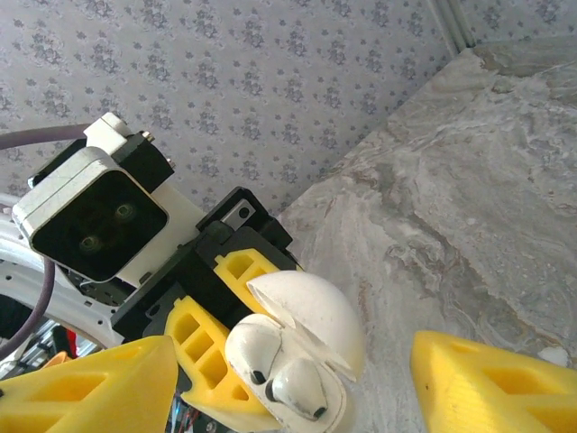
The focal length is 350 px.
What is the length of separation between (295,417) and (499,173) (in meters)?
0.452

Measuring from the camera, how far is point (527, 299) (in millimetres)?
325

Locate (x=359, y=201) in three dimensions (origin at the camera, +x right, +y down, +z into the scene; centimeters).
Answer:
(11.8, -2.6, 59.9)

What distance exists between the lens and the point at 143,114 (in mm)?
653

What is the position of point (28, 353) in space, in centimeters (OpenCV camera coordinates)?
(-85.1, 44.3, 113.4)

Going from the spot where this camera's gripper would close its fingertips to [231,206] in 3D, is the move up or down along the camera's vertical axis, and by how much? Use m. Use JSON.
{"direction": "up", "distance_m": 0.041}

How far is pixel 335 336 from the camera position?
0.094 meters

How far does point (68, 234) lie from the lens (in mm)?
129

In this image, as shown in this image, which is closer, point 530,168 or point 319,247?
point 530,168

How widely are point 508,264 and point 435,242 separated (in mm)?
93

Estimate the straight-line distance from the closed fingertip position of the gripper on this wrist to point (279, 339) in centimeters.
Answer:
1.6

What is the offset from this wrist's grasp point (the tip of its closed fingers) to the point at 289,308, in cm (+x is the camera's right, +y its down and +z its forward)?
(-0.1, -0.9, 0.8)

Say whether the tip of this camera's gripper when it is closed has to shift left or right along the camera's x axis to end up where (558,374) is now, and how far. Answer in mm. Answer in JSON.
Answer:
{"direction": "right", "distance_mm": 50}

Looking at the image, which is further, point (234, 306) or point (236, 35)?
point (236, 35)

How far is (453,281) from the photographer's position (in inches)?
15.17

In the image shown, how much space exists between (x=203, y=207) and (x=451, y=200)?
49.1 centimetres

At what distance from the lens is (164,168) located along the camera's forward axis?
156 mm

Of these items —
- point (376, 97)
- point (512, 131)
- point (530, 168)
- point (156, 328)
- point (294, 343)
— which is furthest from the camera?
point (376, 97)

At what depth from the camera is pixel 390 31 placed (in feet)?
2.384

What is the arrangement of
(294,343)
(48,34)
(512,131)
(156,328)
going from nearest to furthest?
(294,343)
(156,328)
(512,131)
(48,34)

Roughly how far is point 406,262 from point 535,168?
19.1cm

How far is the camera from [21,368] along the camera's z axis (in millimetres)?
1122

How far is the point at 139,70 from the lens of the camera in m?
0.624

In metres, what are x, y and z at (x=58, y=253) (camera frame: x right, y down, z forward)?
(-0.085, 0.014, 0.129)

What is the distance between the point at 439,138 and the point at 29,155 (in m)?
0.707

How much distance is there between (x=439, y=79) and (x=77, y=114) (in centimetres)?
69.6

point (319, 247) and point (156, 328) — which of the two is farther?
point (319, 247)
